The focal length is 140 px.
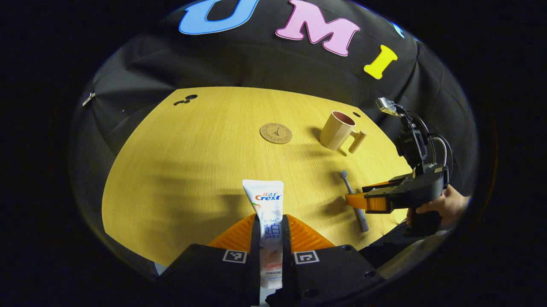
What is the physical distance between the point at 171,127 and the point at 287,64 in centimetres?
53.8

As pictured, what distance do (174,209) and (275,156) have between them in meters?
0.252

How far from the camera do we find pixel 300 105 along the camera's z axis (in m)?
0.562

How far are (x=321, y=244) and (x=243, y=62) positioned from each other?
2.160ft

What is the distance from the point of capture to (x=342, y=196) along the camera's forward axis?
0.902ft

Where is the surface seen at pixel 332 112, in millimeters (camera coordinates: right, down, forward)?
(167, -132, 348)

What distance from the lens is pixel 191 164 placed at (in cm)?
25.2

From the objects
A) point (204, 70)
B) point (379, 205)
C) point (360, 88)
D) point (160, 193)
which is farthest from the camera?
point (360, 88)

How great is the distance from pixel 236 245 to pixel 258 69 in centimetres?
65.8

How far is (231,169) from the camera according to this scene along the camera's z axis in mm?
268

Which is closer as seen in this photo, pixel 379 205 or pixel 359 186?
pixel 379 205

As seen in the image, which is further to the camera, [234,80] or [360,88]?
[360,88]

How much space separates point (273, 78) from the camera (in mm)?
559

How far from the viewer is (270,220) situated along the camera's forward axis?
0.113 meters

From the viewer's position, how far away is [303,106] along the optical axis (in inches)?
22.10

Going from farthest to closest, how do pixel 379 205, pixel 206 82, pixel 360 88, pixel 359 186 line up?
pixel 360 88 → pixel 206 82 → pixel 359 186 → pixel 379 205

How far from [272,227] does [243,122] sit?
1.147 feet

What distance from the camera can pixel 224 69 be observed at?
46.5cm

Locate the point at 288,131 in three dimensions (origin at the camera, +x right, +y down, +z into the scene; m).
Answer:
(0.043, -0.073, 0.397)

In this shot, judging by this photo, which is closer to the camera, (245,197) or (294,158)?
(245,197)

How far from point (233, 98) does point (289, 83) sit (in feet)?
0.966

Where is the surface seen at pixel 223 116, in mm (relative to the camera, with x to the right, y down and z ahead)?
(-155, -133, 394)

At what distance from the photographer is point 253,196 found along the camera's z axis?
11.8cm
